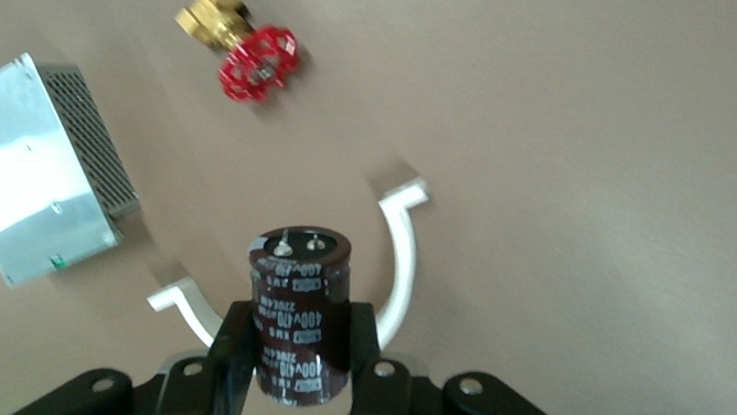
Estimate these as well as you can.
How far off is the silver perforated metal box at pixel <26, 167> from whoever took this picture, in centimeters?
32.0 cm
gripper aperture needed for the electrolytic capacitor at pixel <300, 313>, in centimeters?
2.9 cm
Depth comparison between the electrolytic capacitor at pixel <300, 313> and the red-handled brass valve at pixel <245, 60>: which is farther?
the red-handled brass valve
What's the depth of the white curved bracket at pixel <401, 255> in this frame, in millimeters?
291 mm
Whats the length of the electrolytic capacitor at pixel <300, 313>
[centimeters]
5.4 cm
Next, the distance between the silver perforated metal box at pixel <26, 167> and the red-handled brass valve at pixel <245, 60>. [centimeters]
16.9 cm
